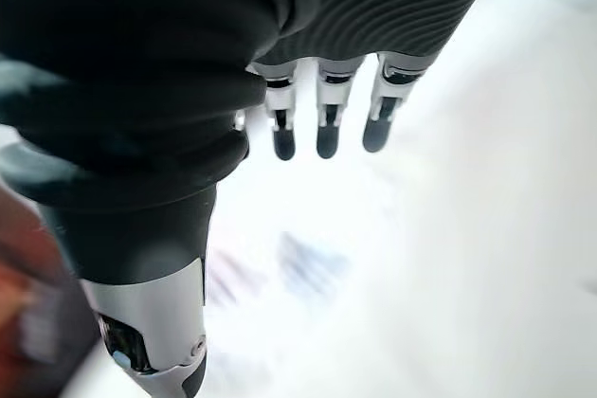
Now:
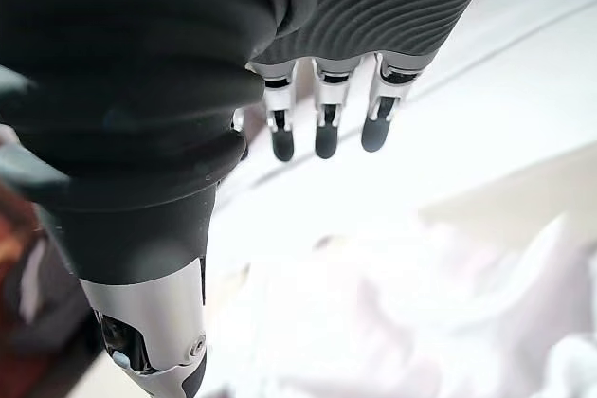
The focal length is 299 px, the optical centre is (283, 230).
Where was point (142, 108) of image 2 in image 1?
on the gripper
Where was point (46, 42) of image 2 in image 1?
on the gripper
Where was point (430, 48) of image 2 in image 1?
on the gripper
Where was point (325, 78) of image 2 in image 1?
on the gripper
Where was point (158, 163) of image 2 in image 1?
on the gripper
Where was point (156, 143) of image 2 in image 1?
on the gripper
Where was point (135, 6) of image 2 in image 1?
on the gripper
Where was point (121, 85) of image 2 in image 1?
on the gripper
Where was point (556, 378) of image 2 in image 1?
[339, 250]
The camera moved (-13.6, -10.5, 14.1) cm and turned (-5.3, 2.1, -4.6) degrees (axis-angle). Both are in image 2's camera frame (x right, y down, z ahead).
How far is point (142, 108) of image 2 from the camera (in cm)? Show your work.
In image 1: it moves with the camera, so can't triangulate
Estimated depth: about 4.7 cm
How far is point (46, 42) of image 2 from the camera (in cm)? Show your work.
In image 1: it moves with the camera, so can't triangulate
Estimated depth: about 4.1 cm
